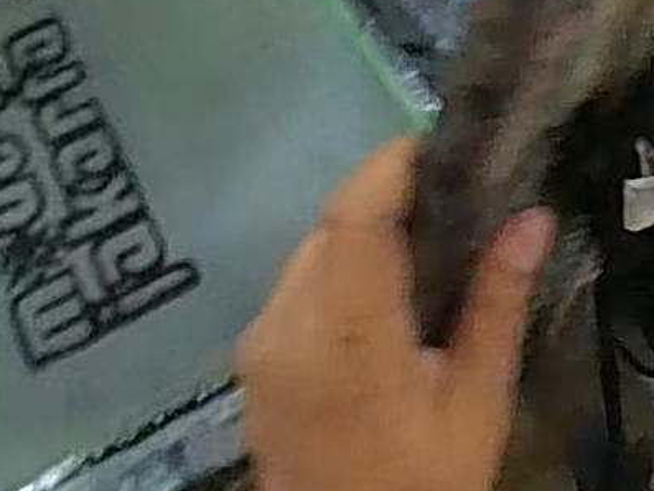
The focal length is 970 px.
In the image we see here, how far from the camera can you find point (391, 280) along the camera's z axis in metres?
0.270

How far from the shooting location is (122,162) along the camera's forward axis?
0.584 metres

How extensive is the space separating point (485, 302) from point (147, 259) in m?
0.299

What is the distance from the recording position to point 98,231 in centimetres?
56.6

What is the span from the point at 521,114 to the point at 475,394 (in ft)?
0.293

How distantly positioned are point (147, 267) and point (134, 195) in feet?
0.158

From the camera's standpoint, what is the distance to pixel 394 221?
26.6 cm

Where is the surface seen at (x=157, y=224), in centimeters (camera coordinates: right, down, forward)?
(-8.6, -1.2, 55.7)

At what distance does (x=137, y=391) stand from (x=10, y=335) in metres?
0.077

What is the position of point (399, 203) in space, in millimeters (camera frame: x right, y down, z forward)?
(20, -11, 265)

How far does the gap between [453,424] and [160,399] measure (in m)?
0.247

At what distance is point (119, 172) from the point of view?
1.906 feet

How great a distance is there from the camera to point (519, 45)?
232mm

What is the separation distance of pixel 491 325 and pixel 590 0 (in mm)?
102

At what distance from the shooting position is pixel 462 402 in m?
0.290

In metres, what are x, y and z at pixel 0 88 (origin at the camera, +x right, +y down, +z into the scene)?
(-0.189, -0.096, 0.640)

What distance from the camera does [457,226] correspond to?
0.898 ft

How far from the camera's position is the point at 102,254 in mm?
557
